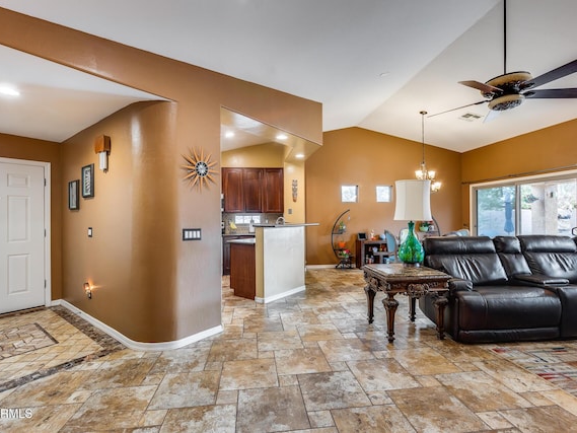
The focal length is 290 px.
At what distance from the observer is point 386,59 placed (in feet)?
11.7

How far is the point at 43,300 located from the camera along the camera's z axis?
4.11 meters

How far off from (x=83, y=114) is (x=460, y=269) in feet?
15.2

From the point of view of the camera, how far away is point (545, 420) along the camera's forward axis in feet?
5.90

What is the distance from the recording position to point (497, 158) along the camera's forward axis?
22.1 feet

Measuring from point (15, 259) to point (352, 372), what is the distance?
4561mm

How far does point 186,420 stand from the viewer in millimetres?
1800

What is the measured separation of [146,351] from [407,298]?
3776 mm

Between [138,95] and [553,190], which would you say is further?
[553,190]

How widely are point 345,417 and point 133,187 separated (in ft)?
8.74

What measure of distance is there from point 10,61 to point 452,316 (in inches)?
172

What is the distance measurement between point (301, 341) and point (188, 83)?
2879 millimetres

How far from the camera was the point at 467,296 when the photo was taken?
2851 mm

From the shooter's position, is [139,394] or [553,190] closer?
[139,394]

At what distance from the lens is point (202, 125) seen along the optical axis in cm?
300

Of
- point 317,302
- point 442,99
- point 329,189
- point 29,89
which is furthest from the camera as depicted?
point 329,189

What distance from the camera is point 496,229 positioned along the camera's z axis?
699cm

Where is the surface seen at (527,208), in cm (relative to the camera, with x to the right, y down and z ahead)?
(508, -17, 615)

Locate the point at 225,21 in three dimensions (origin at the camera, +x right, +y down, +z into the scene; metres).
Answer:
(-0.52, -1.61, 2.37)

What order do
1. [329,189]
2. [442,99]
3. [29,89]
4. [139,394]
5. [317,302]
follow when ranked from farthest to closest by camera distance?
1. [329,189]
2. [442,99]
3. [317,302]
4. [29,89]
5. [139,394]

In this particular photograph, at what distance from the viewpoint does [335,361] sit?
100 inches

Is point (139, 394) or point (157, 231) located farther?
point (157, 231)

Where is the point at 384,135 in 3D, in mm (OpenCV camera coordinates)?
(2535, -2135, 7585)
